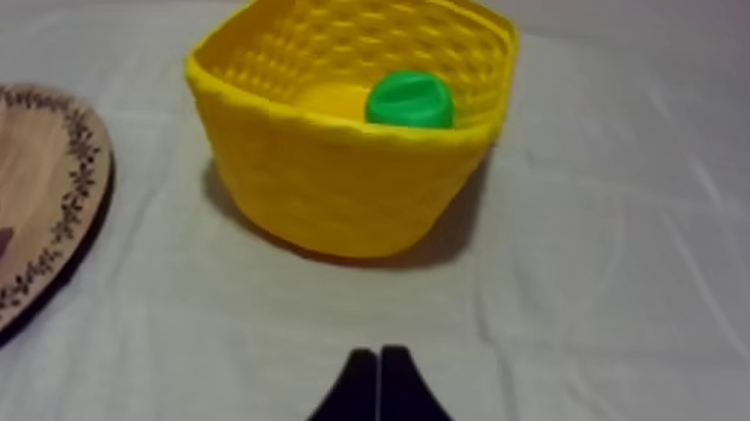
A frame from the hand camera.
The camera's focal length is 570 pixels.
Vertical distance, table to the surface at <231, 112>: 0.096 m.
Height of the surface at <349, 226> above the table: 0.034 m.
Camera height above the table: 0.257 m.
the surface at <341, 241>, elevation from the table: 0.019 m.
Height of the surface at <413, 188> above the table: 0.069 m.
